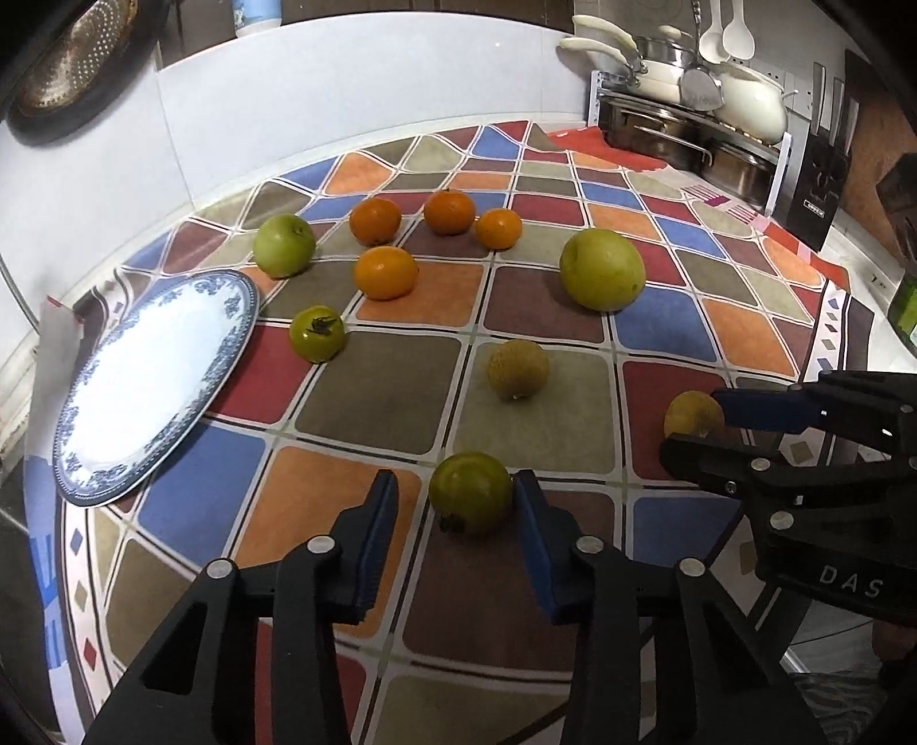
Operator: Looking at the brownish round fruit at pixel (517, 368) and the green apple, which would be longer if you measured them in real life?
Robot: The green apple.
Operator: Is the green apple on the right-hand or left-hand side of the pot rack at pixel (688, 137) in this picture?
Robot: Left.
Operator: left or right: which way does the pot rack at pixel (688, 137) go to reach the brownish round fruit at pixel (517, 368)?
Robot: Left.
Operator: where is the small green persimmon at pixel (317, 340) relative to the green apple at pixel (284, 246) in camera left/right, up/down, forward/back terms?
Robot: 0.052 metres to the right; 0.077 metres down; 0.049 metres back.
